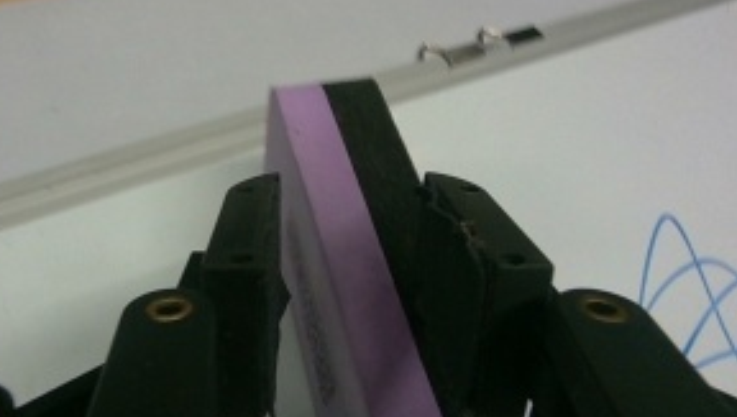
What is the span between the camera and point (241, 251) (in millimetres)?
78

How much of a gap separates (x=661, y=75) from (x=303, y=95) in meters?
0.18

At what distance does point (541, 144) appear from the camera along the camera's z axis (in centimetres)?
21.8

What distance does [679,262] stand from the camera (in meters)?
0.20

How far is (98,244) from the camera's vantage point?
0.16 m

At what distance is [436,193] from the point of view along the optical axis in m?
0.10

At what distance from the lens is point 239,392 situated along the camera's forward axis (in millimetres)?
79

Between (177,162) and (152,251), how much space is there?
0.04 metres

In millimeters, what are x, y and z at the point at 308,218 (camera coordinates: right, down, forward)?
(-14, 2, 122)

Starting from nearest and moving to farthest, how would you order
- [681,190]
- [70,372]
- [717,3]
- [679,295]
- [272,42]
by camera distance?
1. [70,372]
2. [679,295]
3. [681,190]
4. [272,42]
5. [717,3]

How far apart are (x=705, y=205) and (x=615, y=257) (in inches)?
1.90

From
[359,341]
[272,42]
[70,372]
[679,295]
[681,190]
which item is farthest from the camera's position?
[272,42]

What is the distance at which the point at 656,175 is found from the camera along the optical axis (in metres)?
0.22

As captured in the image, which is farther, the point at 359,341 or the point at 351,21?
the point at 351,21

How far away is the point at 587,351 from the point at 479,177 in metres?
0.14

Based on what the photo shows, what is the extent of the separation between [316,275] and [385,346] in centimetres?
2.7

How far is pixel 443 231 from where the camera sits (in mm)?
91

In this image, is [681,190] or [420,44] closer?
[681,190]

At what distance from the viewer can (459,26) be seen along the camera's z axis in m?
0.27

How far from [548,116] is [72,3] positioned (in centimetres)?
21.0

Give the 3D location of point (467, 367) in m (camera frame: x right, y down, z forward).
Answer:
(0.014, 0.023, 0.082)

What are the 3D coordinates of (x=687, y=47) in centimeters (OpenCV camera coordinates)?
(14.5, -7.4, 27.3)
